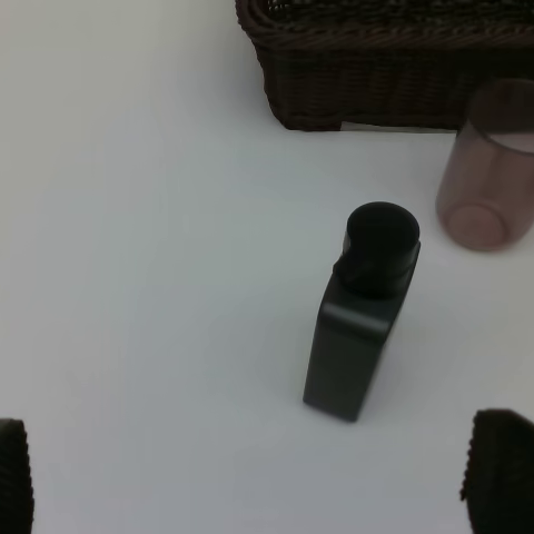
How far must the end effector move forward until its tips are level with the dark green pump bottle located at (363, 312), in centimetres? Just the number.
16.4
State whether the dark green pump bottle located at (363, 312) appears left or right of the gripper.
right
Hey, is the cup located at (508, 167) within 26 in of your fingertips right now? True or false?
True.
